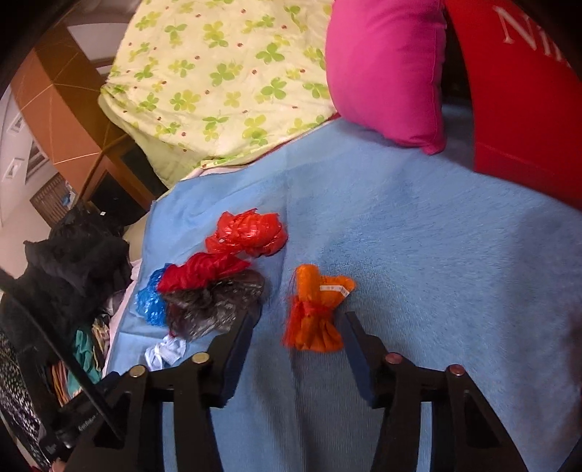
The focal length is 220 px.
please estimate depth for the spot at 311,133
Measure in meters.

I'd estimate 0.529 meters.

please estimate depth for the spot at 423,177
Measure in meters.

I'd estimate 0.218 meters.

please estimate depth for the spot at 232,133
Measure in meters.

I'd estimate 0.660 meters.

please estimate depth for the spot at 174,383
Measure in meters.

I'd estimate 0.066 meters.

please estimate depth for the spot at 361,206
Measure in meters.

I'd estimate 0.235 meters.

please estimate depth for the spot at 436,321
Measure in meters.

I'd estimate 0.132 meters.

